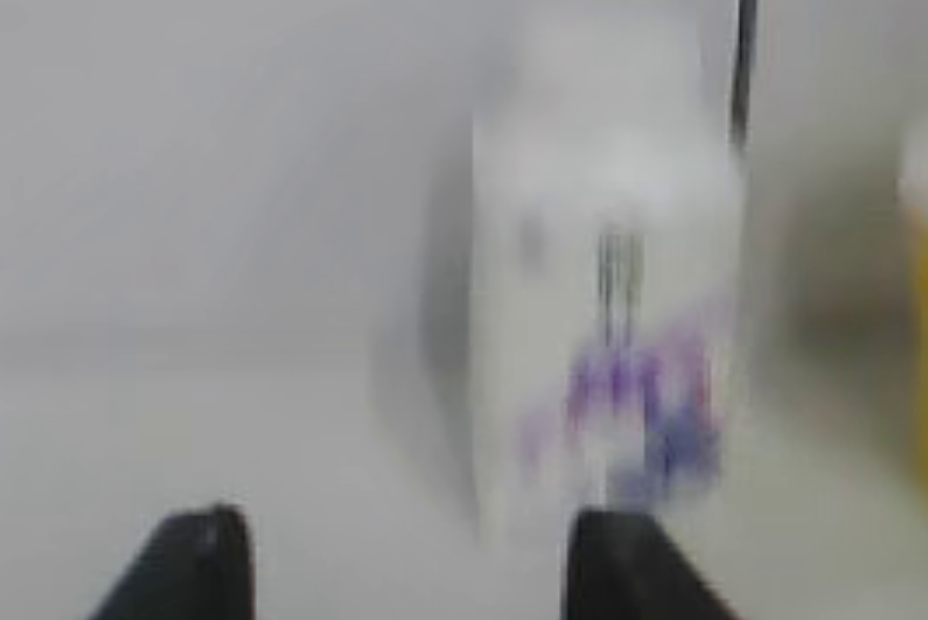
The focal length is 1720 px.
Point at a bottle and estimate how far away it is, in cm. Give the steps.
Location: (607, 173)
Edge pixels: (474, 269), (737, 269)
Apparent span = 737 − 474 = 263 px
Real span ≈ 5.6 cm
Distance from the camera = focal length × real span ÷ apparent span = 1720 × 5.6 ÷ 263 = 36.6 cm
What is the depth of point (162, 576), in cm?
10.5
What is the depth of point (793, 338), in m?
0.488
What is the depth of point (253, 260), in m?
0.467
